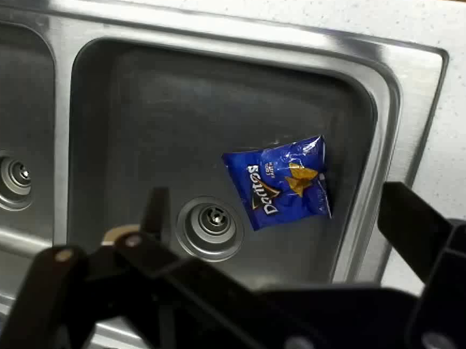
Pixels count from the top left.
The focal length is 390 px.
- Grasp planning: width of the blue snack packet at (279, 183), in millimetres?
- 124 mm
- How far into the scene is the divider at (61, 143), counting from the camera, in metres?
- 0.512 m
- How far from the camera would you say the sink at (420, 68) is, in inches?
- 15.0 in
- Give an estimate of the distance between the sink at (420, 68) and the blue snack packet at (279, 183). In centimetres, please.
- 22.9 cm
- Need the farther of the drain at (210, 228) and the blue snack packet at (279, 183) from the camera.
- The drain
